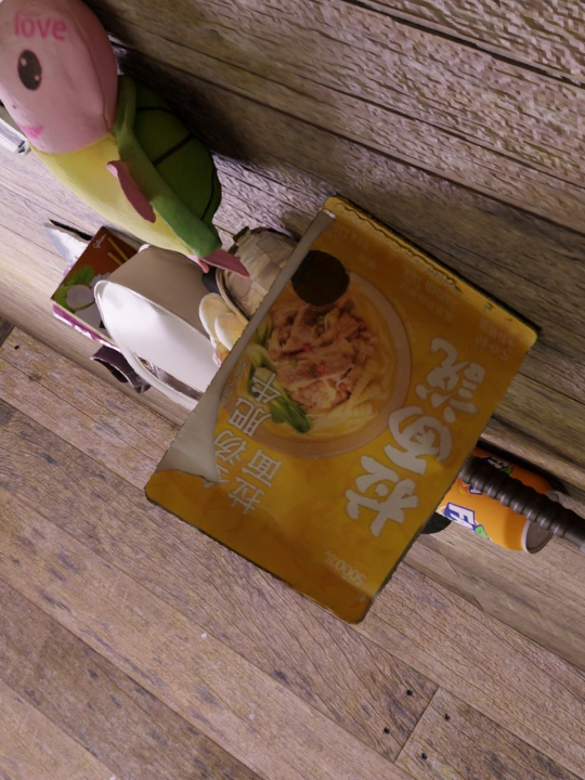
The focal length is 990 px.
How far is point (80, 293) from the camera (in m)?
1.238
